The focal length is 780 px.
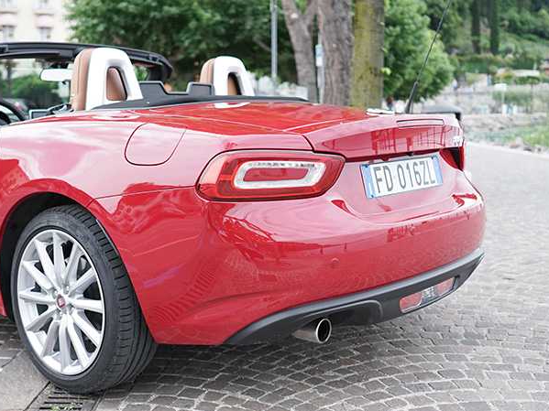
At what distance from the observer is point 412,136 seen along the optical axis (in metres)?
3.02

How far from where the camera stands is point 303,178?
8.28 ft

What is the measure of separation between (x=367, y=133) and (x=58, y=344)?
55.8 inches

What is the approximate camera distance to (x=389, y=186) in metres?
2.86

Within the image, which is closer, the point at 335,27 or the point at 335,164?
the point at 335,164

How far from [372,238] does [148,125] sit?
0.86 metres

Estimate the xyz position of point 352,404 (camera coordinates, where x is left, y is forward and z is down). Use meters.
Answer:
(-0.28, 2.81, 0.71)

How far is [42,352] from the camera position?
2977 millimetres

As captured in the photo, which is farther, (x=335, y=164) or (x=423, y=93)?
(x=423, y=93)

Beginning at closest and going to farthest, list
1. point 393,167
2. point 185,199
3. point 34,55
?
point 185,199 → point 393,167 → point 34,55

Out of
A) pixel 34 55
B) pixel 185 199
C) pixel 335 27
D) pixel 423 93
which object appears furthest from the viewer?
pixel 423 93

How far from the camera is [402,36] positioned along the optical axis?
98.4 ft

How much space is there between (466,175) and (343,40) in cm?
781

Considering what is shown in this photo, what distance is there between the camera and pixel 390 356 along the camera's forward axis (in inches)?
133

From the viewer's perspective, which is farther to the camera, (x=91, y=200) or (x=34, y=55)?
(x=34, y=55)

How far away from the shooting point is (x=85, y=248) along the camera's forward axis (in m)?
2.69

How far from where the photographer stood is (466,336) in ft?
12.2

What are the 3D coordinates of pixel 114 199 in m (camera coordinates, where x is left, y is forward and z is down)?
(0.54, 2.60, -0.02)

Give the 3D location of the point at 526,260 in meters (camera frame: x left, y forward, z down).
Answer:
(-1.80, 5.75, 0.39)

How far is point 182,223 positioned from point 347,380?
3.44 feet

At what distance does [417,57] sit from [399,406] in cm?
2970

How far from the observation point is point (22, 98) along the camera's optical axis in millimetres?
28612

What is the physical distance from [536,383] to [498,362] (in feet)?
0.86
